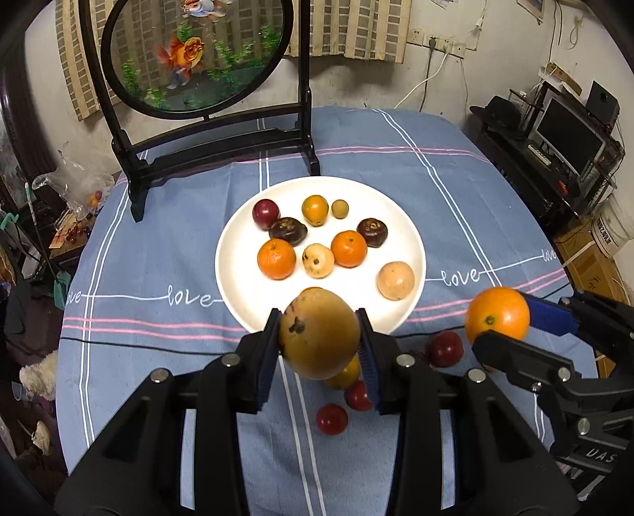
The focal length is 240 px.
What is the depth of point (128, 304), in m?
0.256
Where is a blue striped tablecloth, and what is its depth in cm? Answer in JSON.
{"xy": [166, 246], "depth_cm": 31.3}
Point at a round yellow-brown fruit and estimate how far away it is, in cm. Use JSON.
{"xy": [319, 332], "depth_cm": 9.4}
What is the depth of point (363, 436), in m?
0.194
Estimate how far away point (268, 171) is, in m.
0.417
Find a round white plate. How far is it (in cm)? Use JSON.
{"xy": [234, 278], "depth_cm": 27.6}
